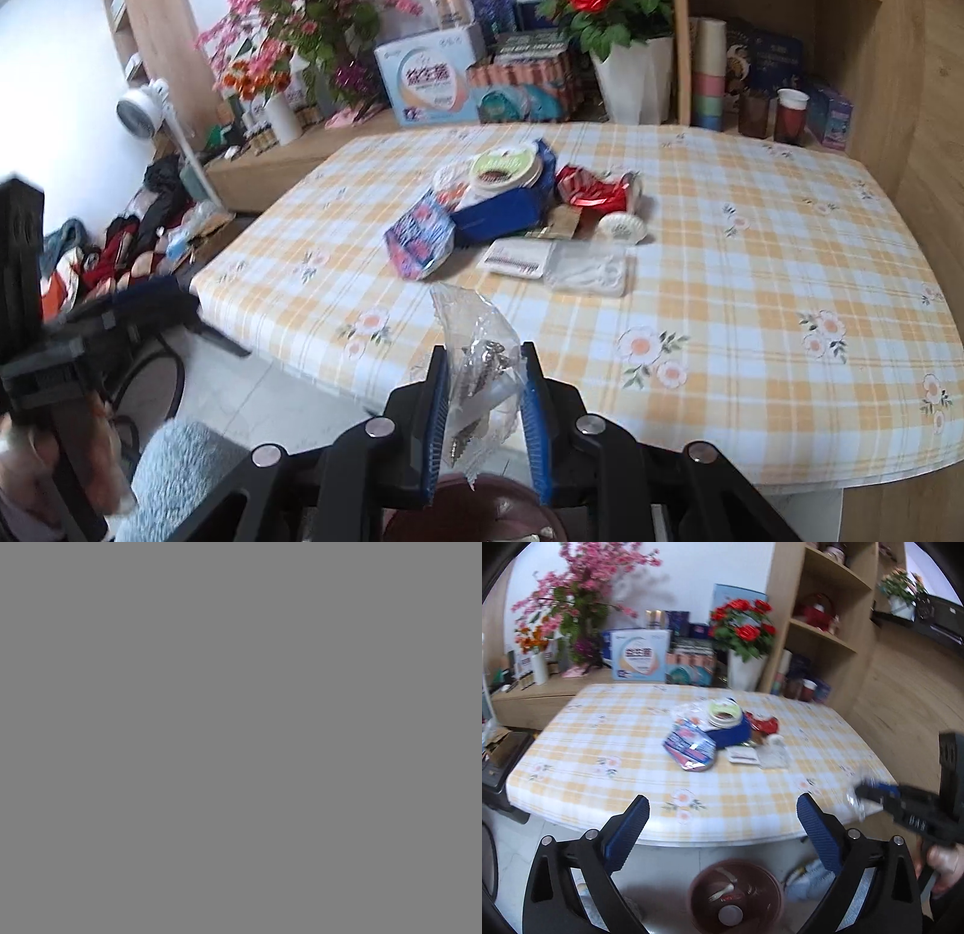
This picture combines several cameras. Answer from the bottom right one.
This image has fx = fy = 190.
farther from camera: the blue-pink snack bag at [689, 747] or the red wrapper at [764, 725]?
The red wrapper
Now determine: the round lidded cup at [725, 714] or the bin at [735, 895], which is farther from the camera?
The bin
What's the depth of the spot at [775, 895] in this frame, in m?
0.372 metres
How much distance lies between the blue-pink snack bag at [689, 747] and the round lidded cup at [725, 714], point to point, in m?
0.117 metres
